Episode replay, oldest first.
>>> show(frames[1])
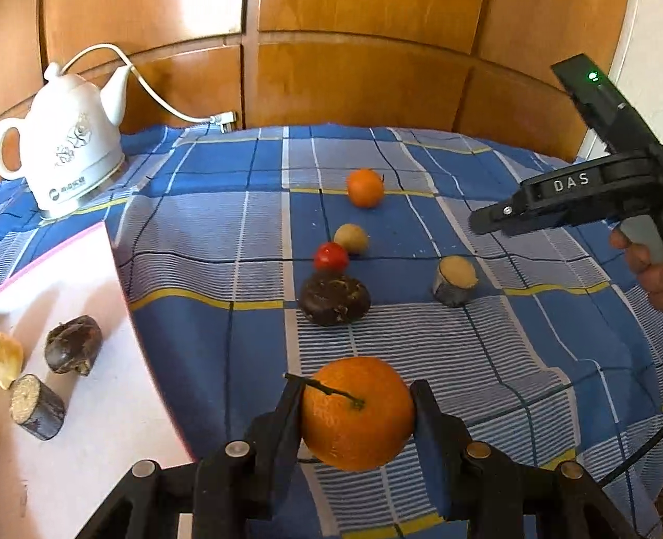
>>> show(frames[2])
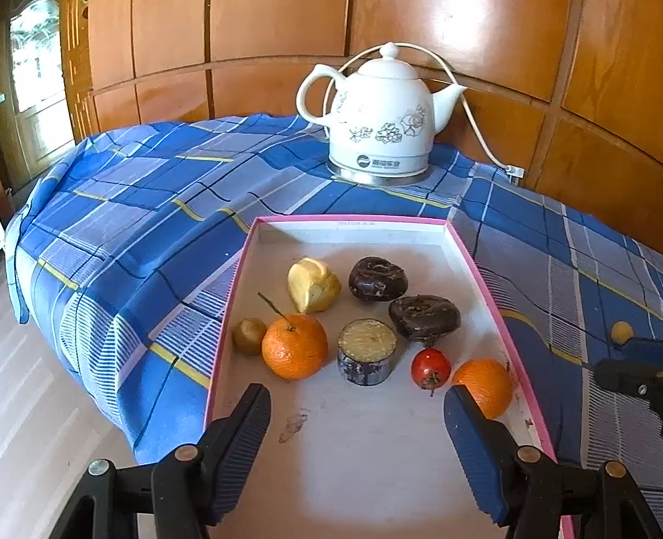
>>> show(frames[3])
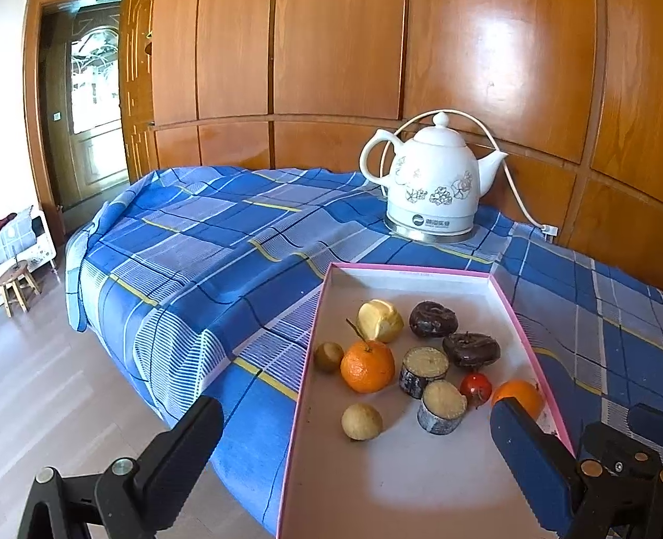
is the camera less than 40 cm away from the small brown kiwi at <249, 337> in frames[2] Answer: Yes
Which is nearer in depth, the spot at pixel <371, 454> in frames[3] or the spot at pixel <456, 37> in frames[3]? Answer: The spot at pixel <371, 454> in frames[3] is in front.
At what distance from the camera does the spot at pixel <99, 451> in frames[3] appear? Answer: I'd estimate 64 cm.
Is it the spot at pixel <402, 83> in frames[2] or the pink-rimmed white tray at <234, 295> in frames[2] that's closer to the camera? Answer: The closer one is the pink-rimmed white tray at <234, 295> in frames[2].
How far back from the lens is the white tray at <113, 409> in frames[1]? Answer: It's about 15 cm away.
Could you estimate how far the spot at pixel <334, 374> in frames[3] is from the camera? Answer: That's 25 cm.
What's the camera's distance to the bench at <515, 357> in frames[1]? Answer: 20 cm.
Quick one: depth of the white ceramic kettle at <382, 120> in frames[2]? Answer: That's 37 cm.
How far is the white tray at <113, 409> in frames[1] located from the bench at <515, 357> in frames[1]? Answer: Around 27 cm, point to point.
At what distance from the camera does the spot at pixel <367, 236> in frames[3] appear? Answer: Around 48 cm.
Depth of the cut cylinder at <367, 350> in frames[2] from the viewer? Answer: Its depth is about 18 cm.
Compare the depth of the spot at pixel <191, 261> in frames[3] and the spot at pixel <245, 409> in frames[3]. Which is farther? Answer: The spot at pixel <191, 261> in frames[3], by depth.
